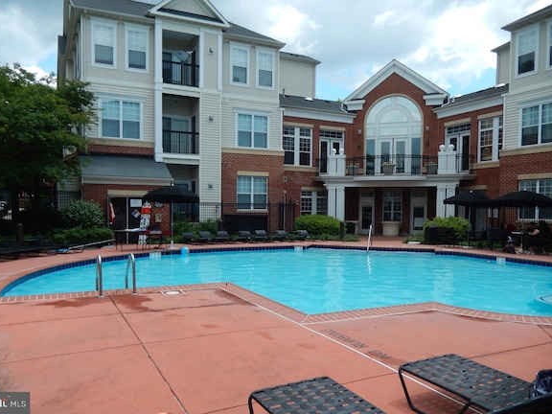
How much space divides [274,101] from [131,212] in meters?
10.6

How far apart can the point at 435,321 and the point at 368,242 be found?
13.6 m

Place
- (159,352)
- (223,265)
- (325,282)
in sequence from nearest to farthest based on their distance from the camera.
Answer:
(159,352), (325,282), (223,265)

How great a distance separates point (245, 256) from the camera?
59.2ft

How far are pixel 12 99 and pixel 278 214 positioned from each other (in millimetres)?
14594

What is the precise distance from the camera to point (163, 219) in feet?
68.1

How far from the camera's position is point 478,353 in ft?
17.7

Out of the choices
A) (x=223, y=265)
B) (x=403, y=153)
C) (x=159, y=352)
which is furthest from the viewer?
(x=403, y=153)

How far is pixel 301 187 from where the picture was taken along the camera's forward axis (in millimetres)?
27466

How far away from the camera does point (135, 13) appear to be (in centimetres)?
2203

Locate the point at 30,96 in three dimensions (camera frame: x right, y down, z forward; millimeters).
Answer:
(-9479, -4267, 16525)

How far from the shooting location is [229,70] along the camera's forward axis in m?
24.3

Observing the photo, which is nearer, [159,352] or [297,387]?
[297,387]

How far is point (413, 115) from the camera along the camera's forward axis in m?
27.8

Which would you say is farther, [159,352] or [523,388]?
[159,352]

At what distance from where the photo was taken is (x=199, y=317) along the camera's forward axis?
688cm

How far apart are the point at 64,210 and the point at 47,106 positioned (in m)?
4.42

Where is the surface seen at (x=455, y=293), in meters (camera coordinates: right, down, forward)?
(4.64, 2.24, 11.24)

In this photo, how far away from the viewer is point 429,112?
27.3m

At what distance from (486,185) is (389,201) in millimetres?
5794

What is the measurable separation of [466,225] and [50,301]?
1949 centimetres

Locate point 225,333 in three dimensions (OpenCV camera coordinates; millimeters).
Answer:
(-704, 1761, 6033)

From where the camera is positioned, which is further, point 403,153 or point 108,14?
point 403,153
